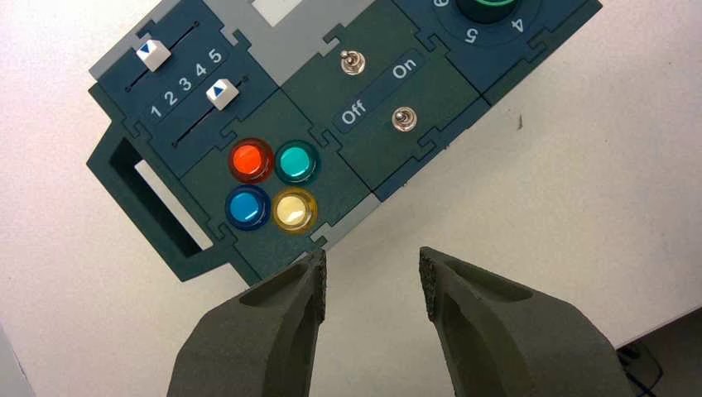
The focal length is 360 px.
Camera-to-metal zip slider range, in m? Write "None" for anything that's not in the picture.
None
What's the range from the camera to the spot at column 295, row 203, in m?
~0.245 metres
From the camera, how far is the top slider, in m? Write "None" for anything that's not in the picture.
~0.247 metres
Compute the depth of the spot at column 50, row 325 in camera coordinates. (in m)
~0.359 metres
